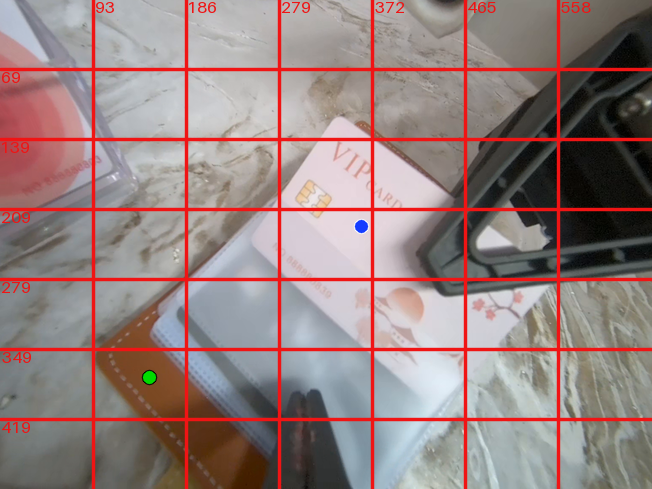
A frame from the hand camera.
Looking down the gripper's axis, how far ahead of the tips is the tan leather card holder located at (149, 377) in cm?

Approximately 0.6 cm

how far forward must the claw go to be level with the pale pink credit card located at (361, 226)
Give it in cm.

Approximately 2.7 cm

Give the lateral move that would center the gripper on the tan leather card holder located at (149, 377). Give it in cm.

Left: 5.0 cm

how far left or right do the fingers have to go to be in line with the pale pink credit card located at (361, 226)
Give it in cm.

Right: 2.0 cm

